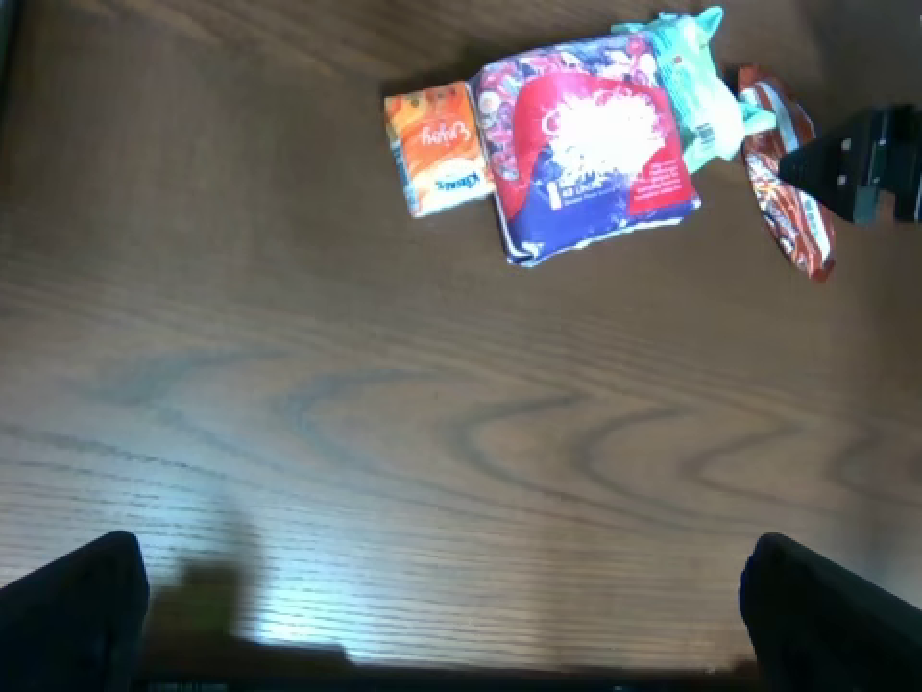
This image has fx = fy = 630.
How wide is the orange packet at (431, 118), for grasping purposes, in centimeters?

5.4 cm

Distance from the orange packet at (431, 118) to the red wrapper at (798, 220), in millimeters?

302 mm

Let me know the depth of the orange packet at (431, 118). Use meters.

0.385 m

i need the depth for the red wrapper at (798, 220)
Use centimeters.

48.1 cm

